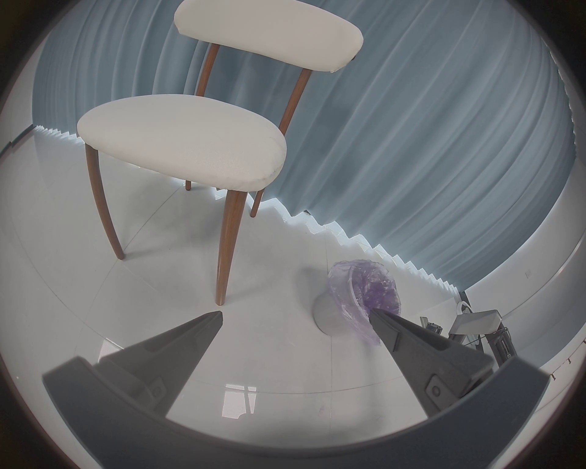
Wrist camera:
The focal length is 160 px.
What's the length of the vector from point (280,199) to point (243,174)?
Options: 70.3 cm | 233.0 cm | 128.0 cm
70.3 cm
What's the length of the vector from point (318,215) to point (218,99)?
Options: 72.1 cm | 120.5 cm
72.1 cm
What's the length of the vector from point (230,319) to point (270,374)?
Options: 59.7 cm | 11.8 cm | 34.8 cm | 20.3 cm
20.3 cm
More than 20 cm between the camera and point (270,374)?
Options: Yes | No
Yes
Given 24 cm, is point (158,166) nearer the camera than that?
Options: No | Yes
Yes
Checking: how far is point (318,215) from my camera right now?
Options: 202.6 cm | 85.7 cm | 311.5 cm | 131.8 cm
85.7 cm
Judging by depth only, is point (243,174) nearer to the viewer than point (280,199)?
Options: No | Yes
Yes
